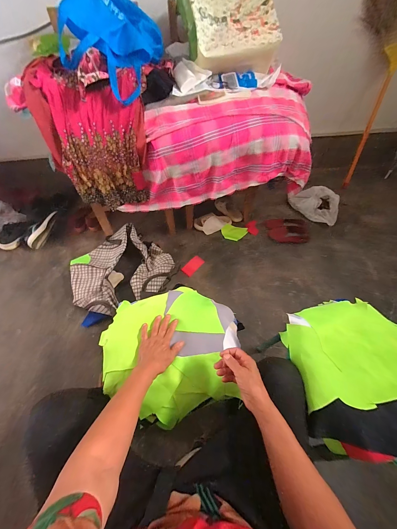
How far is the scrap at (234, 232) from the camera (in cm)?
139.0
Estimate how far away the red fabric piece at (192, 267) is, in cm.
124.0
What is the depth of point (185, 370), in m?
0.58
